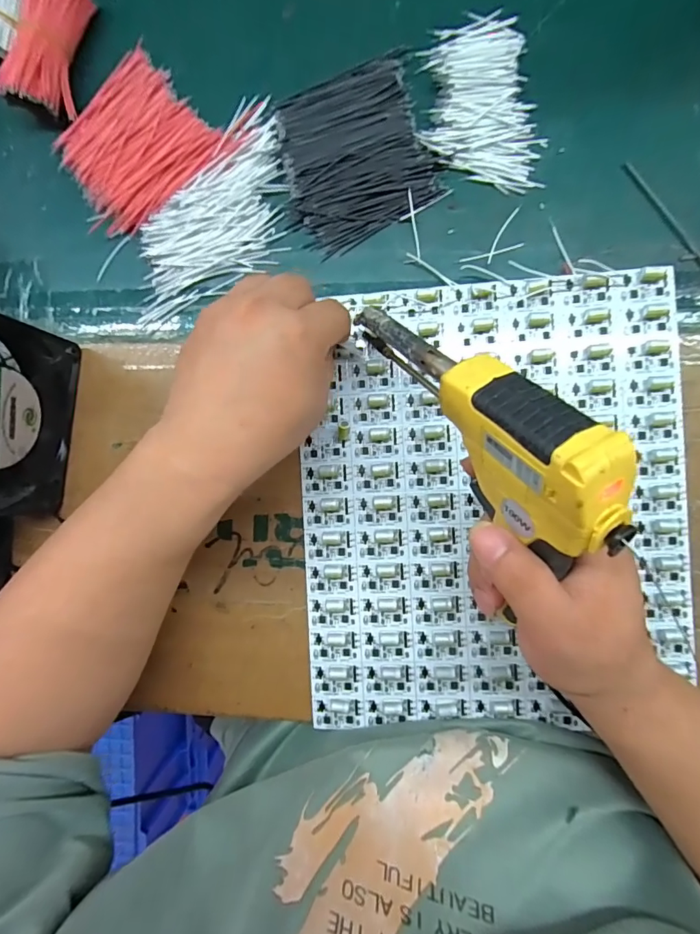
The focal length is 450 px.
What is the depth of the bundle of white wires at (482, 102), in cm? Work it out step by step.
Opposite edges: (498, 11), (498, 190)
True span ≈ 11.7 cm
Span in pixels = 190 - 11 = 179 px
Distance from the camera = focal length · true span / span in pixels = 450 · 11.7 / 179 = 29.4 cm
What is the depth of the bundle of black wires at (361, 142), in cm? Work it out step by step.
Opposite edges: (328, 80), (379, 231)
True span ≈ 10.8 cm
Span in pixels = √((379 - 328)² + (231 - 80)²) = 159 px
Distance from the camera = focal length · true span / span in pixels = 450 · 10.8 / 159 = 30.6 cm
